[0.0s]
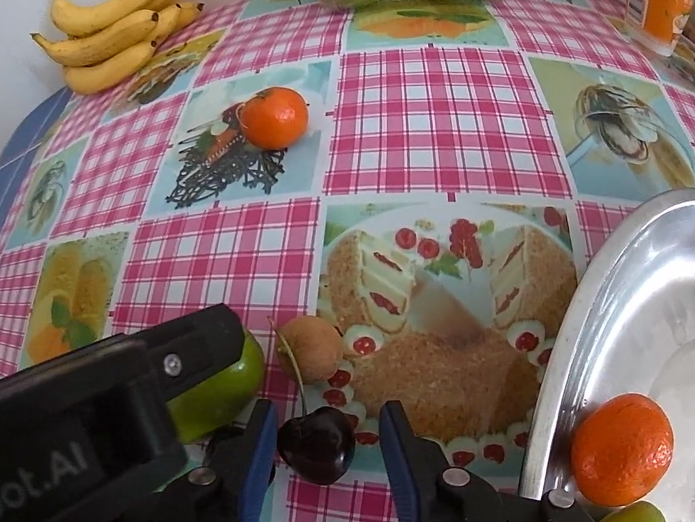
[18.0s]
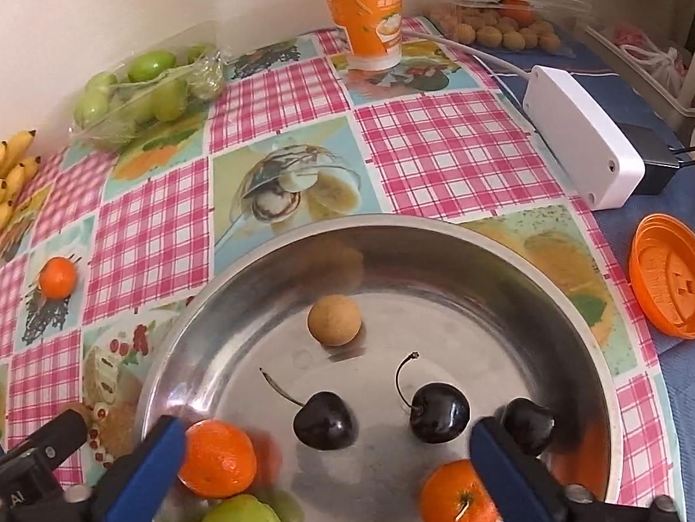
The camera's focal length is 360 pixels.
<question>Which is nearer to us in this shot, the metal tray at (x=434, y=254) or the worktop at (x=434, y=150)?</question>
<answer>the metal tray</answer>
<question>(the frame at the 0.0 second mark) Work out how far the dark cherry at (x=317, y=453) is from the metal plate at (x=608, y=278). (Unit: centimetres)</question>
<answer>about 11.6 centimeters</answer>
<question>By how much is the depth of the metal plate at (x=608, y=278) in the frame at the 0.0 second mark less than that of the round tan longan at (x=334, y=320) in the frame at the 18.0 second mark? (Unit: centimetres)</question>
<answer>8.0 centimeters</answer>
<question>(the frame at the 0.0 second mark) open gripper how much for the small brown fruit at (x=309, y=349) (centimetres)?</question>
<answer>about 2.3 centimeters</answer>
